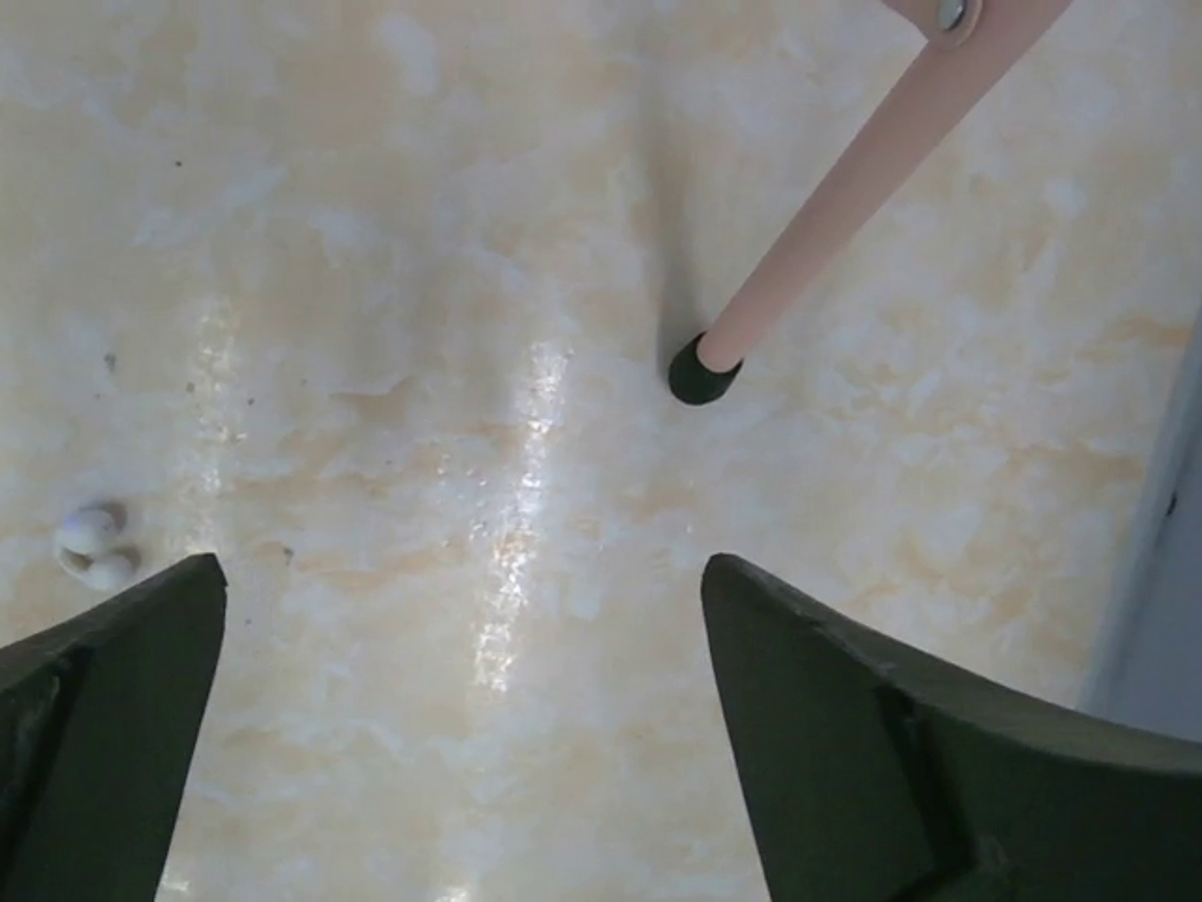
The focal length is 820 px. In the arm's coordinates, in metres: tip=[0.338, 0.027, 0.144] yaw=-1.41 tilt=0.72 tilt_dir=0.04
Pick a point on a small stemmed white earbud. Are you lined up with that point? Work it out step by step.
Small stemmed white earbud: pixel (89, 559)
Spot straight below the gripper: (429, 458)
Gap right in the image ≈ -0.113 m
Gap up in the image ≈ -0.033 m
Image right, in the arm's axes = (cos(yaw), sin(yaw)) = (cos(-1.41), sin(-1.41)) = (0.160, -0.987)
Image up, in the arm's axes = (-sin(yaw), cos(yaw)) = (0.987, 0.160)
Move = gap right * image right + gap up * image up = -0.113 * (0.160, -0.987) + (-0.033) * (0.987, 0.160) = (-0.051, 0.106) m
New position = tip + move = (0.338, 0.027) + (-0.051, 0.106) = (0.287, 0.133) m
Length of the move = sqrt((-0.051)^2 + 0.106^2) = 0.118 m
Lined up (within 0.02 m)? 0.118 >= 0.02, so no
